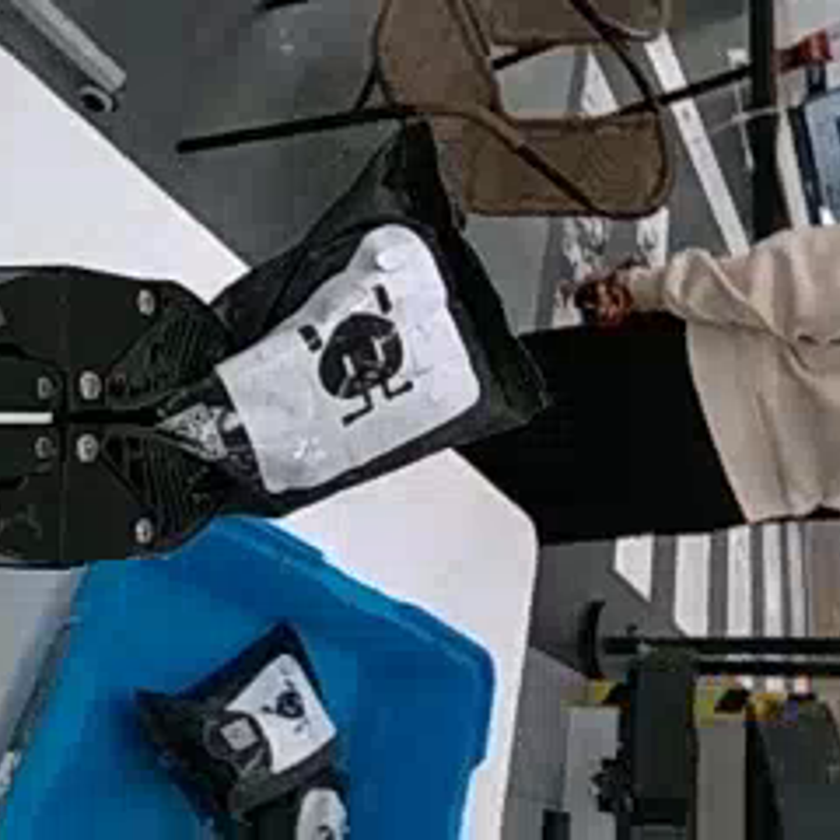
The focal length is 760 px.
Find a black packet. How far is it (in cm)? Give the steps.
Position in the image: (243, 733)
Endpoints: (171, 765), (321, 690)
Size in the image = √((321 − 171)² + (765 − 690)²) = 168 px
Actual size ≈ 9.1 cm
Distance = focal length × actual size ÷ size in the image = 760 × 9.1 ÷ 168 = 41.2 cm
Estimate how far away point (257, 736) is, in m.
0.388
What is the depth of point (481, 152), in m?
1.601
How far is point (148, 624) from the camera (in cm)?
41.2
